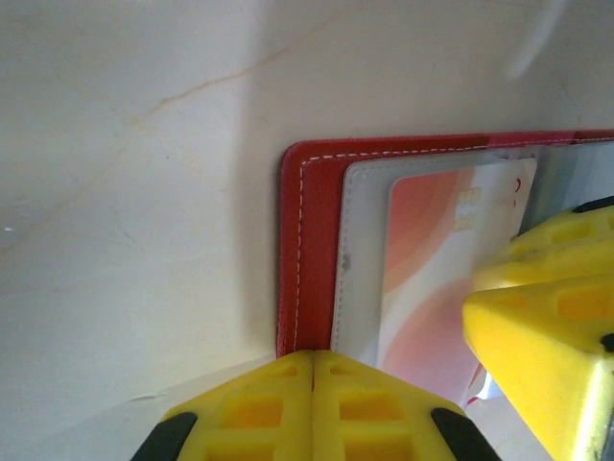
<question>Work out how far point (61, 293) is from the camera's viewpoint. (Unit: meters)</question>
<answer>The camera is 0.061 meters from point (61, 293).</answer>
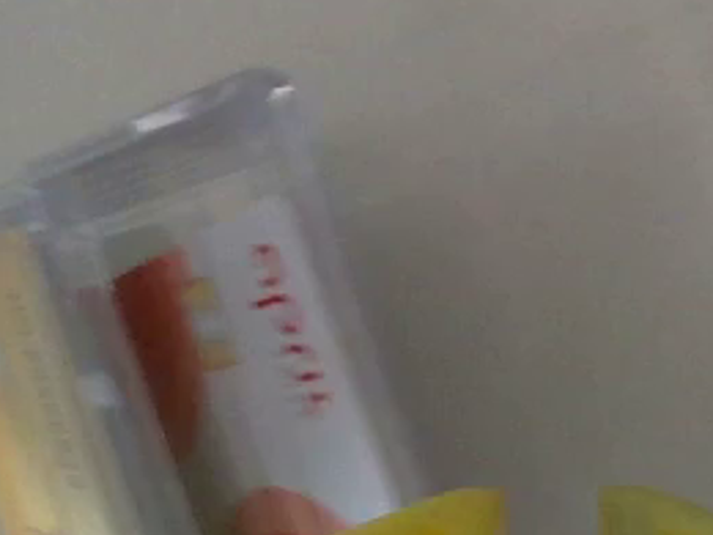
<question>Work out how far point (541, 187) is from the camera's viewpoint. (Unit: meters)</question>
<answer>The camera is 0.163 meters from point (541, 187).</answer>
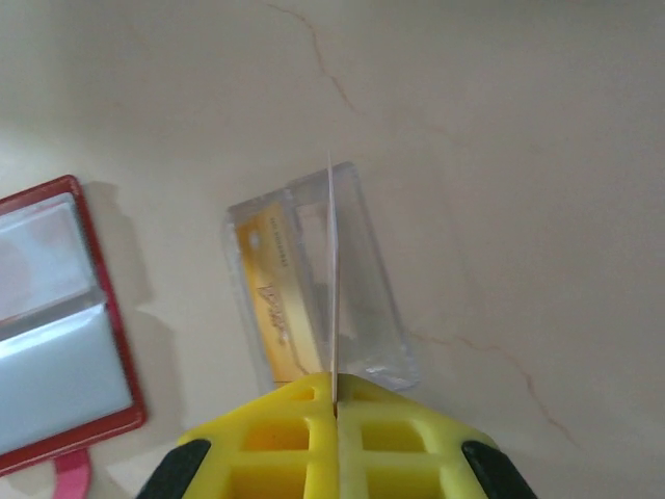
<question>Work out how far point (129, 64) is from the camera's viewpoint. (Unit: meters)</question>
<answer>The camera is 0.259 meters from point (129, 64).</answer>
